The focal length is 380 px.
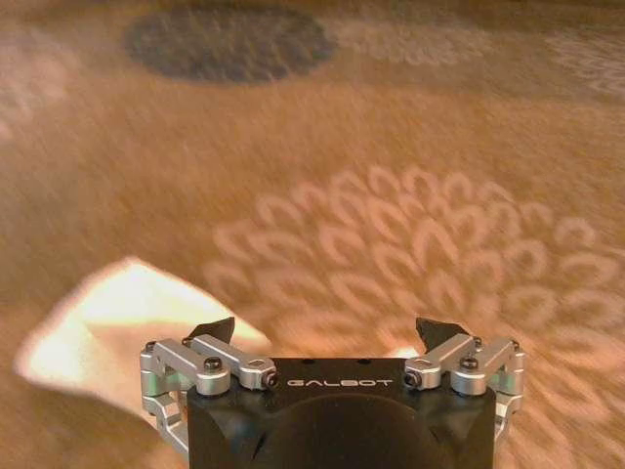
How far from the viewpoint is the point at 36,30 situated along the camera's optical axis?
0.638m

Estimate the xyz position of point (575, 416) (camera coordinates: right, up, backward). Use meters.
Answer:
(0.190, -0.127, -0.268)

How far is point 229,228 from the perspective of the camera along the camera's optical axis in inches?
14.40

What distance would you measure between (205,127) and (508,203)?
369 mm

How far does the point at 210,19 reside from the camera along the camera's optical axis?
724mm

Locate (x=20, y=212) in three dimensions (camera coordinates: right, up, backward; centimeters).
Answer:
(-27.7, 2.4, -36.7)

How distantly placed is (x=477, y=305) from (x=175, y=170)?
334mm

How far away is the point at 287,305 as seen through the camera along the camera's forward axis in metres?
0.311

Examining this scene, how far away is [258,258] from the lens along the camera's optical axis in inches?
13.45

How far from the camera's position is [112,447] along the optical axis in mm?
235

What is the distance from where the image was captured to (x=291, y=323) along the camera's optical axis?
300mm

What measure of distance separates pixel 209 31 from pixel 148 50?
4.84 inches

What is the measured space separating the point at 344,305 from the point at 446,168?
23.3 centimetres

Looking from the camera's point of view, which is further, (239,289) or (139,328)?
(239,289)

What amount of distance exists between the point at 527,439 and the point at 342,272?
17.8 cm

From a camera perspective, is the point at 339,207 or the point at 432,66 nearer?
the point at 339,207

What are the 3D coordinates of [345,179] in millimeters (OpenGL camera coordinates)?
(41, 64, -423)

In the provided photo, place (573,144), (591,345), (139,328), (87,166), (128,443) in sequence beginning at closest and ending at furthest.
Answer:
(128,443) < (139,328) < (591,345) < (87,166) < (573,144)

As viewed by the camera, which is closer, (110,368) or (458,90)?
(110,368)

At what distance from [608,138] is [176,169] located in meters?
0.573

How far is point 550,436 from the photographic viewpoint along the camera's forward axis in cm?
25.8

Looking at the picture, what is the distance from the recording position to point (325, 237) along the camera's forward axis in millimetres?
363

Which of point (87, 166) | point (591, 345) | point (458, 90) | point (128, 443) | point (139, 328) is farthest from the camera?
point (458, 90)
